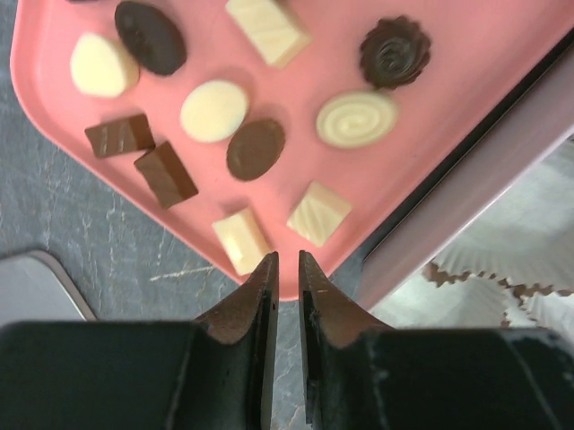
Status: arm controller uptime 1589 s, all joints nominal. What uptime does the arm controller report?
The arm controller reports an uptime of 1589 s.
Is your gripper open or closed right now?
Slightly open
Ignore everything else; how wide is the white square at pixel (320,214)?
around 0.9 in
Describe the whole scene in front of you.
A pink tray with cream and dark brown chocolate-like pieces in round, oval and rectangular shapes lies on a grey speckled surface. Beside it on the right is a pink-sided object with whitish, frilly-edged material near it, and the corner of a grey object shows on the left. The black gripper fingers reach in from the bottom of the view.
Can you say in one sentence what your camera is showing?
A dark two-fingered gripper is above a pink tray holding pieces that look like white and dark chocolates, on a speckled grey surface.
